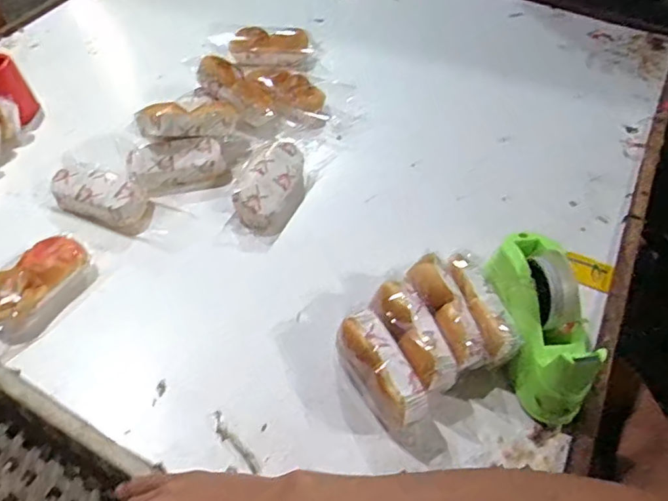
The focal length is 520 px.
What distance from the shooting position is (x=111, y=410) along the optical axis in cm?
55.7

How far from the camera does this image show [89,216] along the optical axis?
2.331 feet

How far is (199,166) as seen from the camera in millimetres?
756

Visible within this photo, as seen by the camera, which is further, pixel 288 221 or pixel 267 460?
pixel 288 221

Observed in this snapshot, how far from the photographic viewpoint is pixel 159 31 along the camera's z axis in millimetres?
1128

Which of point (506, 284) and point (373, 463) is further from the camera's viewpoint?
point (506, 284)

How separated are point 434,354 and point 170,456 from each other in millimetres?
297

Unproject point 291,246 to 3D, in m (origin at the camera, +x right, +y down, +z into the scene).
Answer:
(-0.061, -0.005, 0.726)

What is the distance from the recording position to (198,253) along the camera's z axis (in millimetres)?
717

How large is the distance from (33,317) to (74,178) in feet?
0.700

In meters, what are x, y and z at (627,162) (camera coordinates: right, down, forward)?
(0.466, -0.141, 0.855)

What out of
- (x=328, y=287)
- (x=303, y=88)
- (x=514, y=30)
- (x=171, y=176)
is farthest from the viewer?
(x=514, y=30)

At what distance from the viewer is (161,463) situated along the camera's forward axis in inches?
20.56

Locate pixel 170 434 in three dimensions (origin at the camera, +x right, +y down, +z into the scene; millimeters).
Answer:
(-176, 198, 545)

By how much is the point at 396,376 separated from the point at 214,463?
0.208 m

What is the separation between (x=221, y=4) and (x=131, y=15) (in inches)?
8.03

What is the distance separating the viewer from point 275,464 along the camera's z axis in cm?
53.5

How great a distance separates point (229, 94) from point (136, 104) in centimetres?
18.9

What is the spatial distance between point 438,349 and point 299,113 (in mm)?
497

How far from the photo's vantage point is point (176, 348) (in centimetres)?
62.6

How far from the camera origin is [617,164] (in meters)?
0.856

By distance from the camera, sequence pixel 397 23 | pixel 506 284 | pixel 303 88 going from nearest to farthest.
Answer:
pixel 506 284 → pixel 303 88 → pixel 397 23

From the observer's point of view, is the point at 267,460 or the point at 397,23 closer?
the point at 267,460
